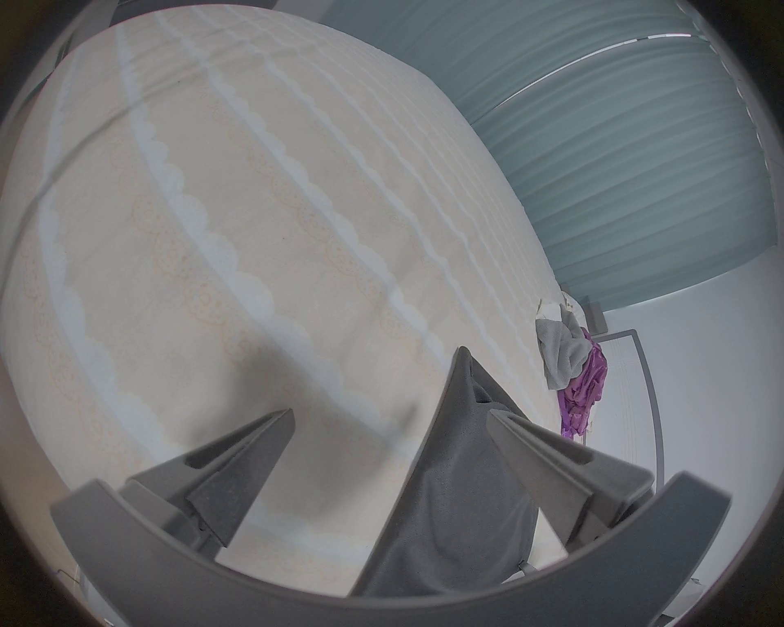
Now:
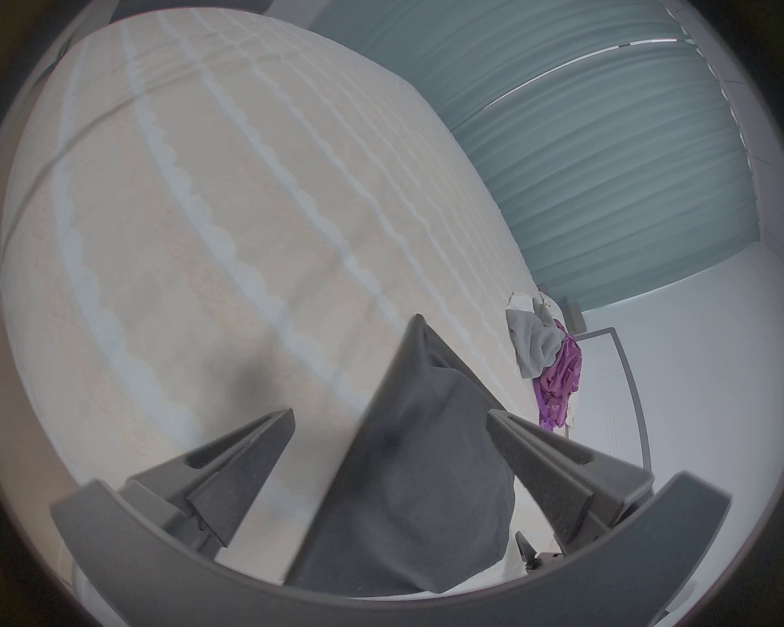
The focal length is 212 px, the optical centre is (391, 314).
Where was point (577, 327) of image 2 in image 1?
[598, 328]
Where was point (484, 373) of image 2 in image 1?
[517, 393]
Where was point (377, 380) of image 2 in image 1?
[426, 424]
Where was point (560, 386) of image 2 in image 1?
[584, 397]
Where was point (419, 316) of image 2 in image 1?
[464, 349]
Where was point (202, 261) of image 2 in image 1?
[234, 320]
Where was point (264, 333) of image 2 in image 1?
[316, 398]
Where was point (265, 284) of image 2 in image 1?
[310, 341]
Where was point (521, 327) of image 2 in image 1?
[550, 338]
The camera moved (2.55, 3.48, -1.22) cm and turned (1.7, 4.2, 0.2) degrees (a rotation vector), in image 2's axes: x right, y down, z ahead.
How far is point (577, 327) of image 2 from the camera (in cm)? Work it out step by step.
Match in image 1: (598, 328)
Lens distortion: too large to triangulate
Estimated depth ~ 126.2 cm
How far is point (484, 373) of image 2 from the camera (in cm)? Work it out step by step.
Match in image 1: (517, 393)
Lens distortion: too large to triangulate
Estimated depth ~ 28.6 cm
